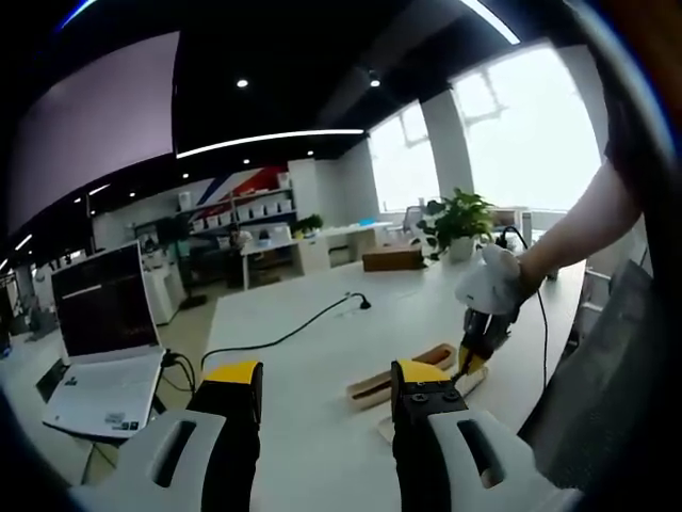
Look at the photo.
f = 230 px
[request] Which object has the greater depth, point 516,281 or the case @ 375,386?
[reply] The case @ 375,386
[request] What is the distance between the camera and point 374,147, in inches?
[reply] 179.2in
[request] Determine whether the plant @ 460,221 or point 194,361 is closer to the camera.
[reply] The plant @ 460,221
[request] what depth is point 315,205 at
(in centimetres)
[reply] 614.2cm
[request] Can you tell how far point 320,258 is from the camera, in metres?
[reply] 3.436m
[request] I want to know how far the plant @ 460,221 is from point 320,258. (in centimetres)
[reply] 260.6cm
